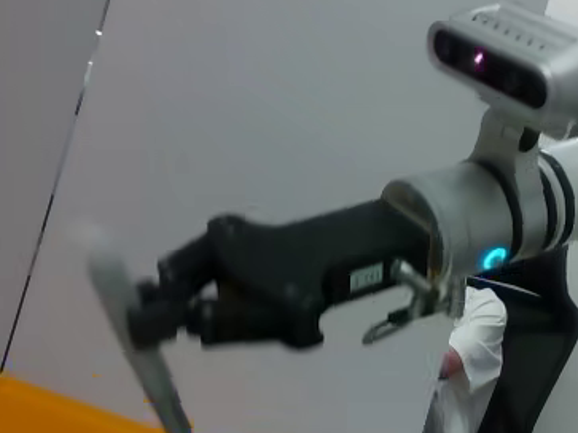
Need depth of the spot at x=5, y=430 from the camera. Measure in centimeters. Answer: 68.2 cm
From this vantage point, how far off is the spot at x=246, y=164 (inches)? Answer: 36.0 in
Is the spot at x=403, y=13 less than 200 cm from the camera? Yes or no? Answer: yes
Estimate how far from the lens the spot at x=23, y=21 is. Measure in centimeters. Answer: 81.1 cm
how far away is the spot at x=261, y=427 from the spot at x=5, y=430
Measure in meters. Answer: 0.284 m
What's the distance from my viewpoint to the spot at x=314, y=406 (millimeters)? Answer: 897 mm
